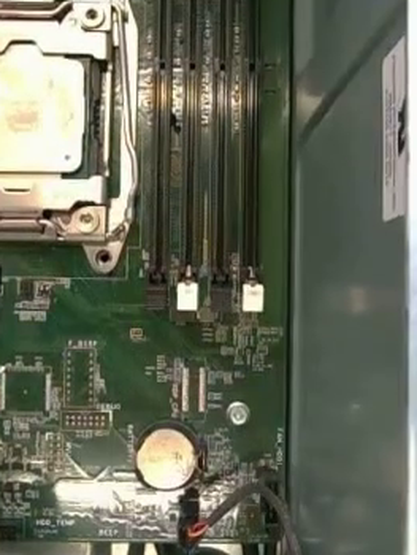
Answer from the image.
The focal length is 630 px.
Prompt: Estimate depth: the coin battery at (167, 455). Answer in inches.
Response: Close to 8.3 in.

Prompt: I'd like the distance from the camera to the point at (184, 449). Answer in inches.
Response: About 8.3 in from the camera.

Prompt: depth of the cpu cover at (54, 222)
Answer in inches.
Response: The camera is 8.2 in from the cpu cover at (54, 222).

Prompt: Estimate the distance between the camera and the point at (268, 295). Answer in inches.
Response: Somewhere near 8.5 in.

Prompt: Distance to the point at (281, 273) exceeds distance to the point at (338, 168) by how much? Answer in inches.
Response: Just about 2.5 in.

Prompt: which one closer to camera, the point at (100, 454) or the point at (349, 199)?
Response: The nearer one is the point at (349, 199).

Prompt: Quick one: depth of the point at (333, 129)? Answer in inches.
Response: Its depth is about 6.2 in.

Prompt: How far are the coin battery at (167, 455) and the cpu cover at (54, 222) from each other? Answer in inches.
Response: The distance is about 3.4 in.

